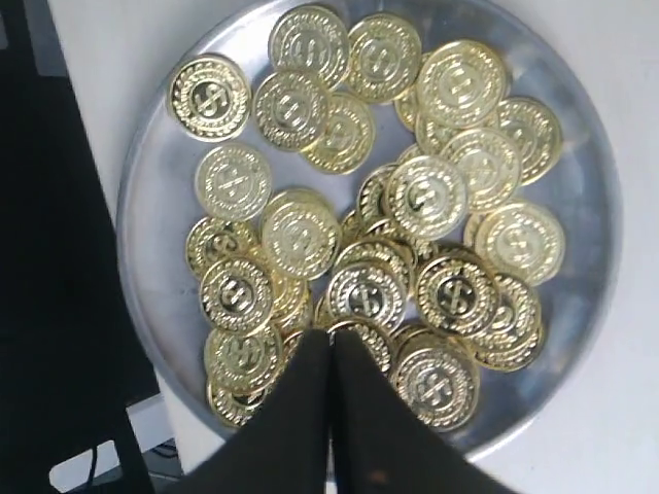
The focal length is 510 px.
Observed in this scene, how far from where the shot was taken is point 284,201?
22.2cm

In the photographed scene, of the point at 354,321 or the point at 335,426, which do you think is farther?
the point at 354,321

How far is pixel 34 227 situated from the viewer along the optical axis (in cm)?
35.3

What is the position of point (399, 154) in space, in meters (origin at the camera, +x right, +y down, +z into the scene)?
(0.030, -0.031, 0.217)

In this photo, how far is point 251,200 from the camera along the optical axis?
0.732ft

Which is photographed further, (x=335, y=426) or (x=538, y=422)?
(x=538, y=422)

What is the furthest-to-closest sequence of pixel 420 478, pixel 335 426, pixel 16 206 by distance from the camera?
pixel 16 206 > pixel 335 426 > pixel 420 478

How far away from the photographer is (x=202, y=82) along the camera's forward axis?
0.214 meters

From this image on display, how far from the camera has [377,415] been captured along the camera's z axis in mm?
80

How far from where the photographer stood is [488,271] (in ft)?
0.678

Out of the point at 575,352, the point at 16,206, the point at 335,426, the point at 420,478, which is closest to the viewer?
the point at 420,478

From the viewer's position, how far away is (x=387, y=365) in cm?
20.8

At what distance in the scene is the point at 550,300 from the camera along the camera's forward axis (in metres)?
0.206

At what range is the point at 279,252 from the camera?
219 millimetres

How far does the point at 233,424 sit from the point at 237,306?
0.159ft

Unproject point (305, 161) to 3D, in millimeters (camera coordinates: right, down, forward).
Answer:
(-10, -29, 222)

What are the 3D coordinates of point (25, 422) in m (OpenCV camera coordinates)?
(-0.215, 0.139, 0.364)

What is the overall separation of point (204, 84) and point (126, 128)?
0.043 meters

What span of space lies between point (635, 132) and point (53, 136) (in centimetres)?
34.8

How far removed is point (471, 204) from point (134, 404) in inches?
13.05

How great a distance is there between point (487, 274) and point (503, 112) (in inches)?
2.58

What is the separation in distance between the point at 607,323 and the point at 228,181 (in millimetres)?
169

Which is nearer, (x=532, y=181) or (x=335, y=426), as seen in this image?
(x=335, y=426)
